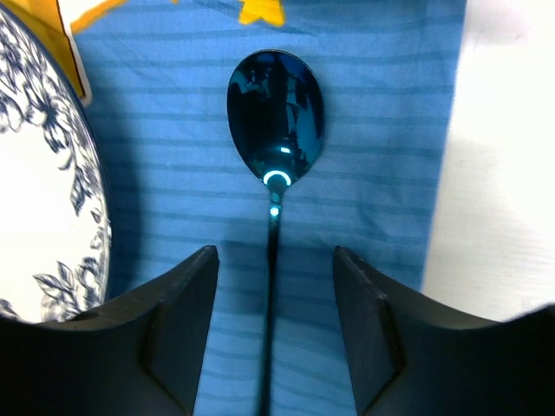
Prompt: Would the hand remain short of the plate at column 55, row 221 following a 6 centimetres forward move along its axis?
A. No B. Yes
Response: A

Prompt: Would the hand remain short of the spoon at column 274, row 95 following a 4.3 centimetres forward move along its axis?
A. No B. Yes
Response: A

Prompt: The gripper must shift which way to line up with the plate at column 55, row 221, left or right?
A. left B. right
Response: A

